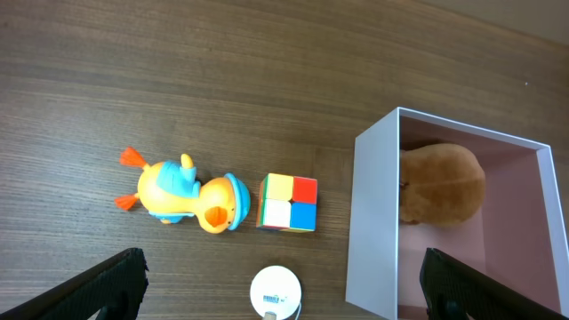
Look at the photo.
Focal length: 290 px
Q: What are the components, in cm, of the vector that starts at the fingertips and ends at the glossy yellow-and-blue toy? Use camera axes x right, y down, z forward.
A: (-9.7, -0.3, 15.7)
